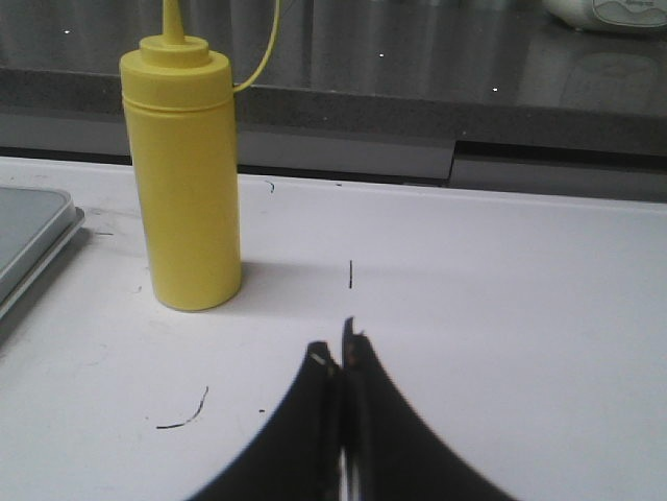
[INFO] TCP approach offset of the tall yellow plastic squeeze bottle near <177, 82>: 18.5 centimetres
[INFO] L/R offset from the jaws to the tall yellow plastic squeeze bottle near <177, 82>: Left: 8.5 centimetres
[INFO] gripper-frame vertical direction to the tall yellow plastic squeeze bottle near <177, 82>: Up
